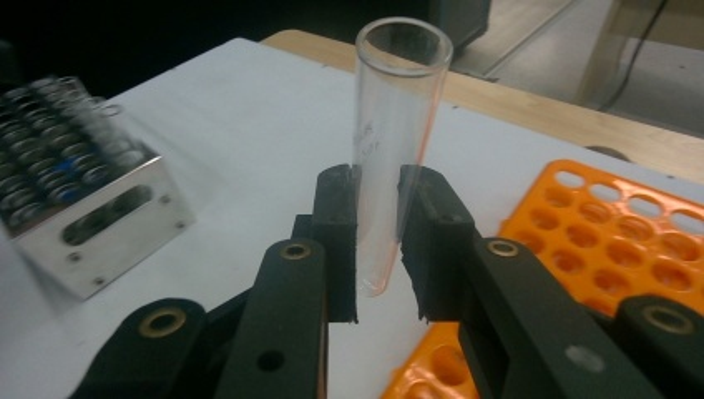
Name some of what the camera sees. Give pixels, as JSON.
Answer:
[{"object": "glass test tube", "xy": [391, 150]}]

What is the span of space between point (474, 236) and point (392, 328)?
175 millimetres

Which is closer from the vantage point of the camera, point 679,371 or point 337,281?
point 679,371

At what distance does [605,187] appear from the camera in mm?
244

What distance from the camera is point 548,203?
0.236 metres

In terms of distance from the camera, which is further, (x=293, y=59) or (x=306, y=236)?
(x=293, y=59)

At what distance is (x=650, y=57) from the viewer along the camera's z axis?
5.494 feet

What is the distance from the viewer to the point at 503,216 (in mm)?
289

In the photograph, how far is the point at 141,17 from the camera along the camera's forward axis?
72.3cm

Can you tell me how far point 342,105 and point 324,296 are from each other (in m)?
0.387

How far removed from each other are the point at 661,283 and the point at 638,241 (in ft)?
0.085

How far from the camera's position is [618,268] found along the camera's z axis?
0.197m

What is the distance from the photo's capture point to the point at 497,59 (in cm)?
186.9

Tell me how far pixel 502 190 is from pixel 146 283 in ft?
0.981

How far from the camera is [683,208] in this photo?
0.219 metres

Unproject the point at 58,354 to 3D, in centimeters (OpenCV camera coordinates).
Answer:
(-20.0, 10.6, 24.5)

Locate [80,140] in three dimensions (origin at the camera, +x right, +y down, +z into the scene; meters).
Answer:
(-0.219, -0.047, 0.289)
